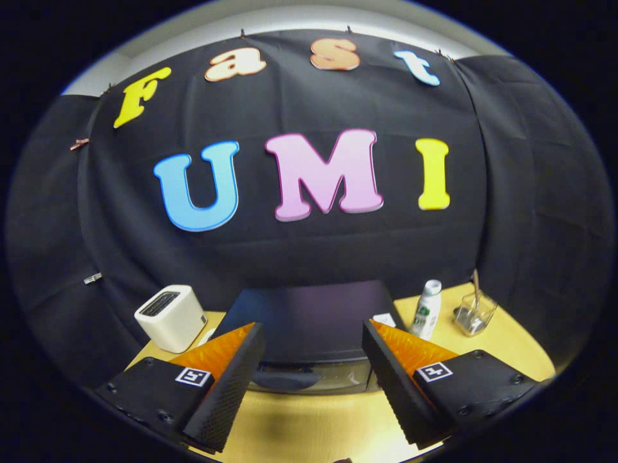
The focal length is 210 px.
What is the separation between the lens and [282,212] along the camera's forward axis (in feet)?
2.049

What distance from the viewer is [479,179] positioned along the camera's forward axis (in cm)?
62.7

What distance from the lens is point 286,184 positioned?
0.603 meters

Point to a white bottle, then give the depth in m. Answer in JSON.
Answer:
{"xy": [427, 308], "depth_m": 0.354}

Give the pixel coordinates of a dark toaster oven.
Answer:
[309,321]

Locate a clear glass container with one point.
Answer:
(474,314)

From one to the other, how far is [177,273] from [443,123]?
117.8cm

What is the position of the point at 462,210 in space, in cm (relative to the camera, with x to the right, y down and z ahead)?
(58.9, -10.0, 65.4)

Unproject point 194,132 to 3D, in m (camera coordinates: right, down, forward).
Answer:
(-0.381, -0.382, 0.549)

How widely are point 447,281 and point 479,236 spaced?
268mm

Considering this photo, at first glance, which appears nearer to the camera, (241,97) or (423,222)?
(241,97)

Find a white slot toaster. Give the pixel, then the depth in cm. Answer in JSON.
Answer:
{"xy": [171, 317], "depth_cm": 41.7}

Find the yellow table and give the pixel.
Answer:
(309,424)

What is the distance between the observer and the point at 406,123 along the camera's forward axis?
570mm

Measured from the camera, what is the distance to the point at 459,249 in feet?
2.280

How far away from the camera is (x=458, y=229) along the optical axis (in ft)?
2.203

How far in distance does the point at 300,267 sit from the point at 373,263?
247mm

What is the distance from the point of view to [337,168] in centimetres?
59.6

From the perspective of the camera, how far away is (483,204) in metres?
0.654

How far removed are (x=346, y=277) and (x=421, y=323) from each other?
0.346 meters
